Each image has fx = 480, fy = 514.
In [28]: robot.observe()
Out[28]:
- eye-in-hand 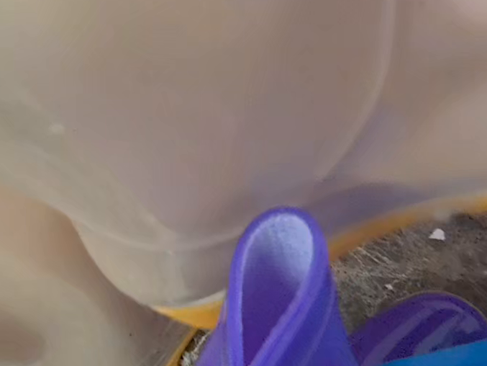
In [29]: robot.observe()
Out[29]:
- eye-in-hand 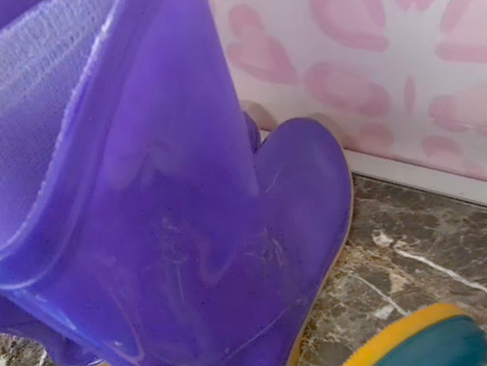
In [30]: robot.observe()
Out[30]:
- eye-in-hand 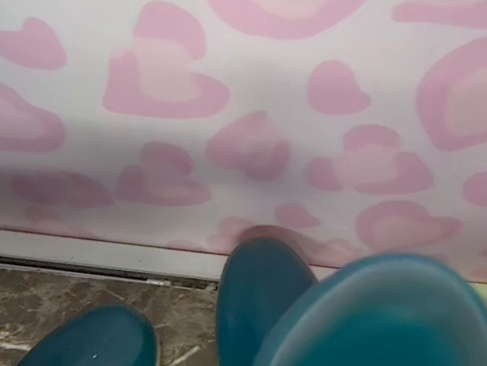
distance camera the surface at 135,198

It's roughly 13.9in from the lens.

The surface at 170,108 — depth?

Close to 10.7in.

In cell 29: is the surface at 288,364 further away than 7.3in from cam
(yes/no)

Yes

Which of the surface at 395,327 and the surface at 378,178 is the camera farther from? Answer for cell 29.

The surface at 378,178 is the more distant one.

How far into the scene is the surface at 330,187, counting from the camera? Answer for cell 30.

It's roughly 12.5in from the lens.

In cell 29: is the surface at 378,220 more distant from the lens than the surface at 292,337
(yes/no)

Yes

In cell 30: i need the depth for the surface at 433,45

The surface at 433,45 sits about 8.7in away.

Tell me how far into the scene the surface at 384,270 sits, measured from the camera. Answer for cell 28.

Depth: 13.9in.

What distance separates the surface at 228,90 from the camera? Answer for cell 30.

About 10.1in from the camera.

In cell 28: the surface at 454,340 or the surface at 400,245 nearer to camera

The surface at 454,340 is closer to the camera.

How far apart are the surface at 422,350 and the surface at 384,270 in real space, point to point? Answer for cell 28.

Looks like 3.2in.

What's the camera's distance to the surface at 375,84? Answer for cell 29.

Roughly 15.3in from the viewpoint.

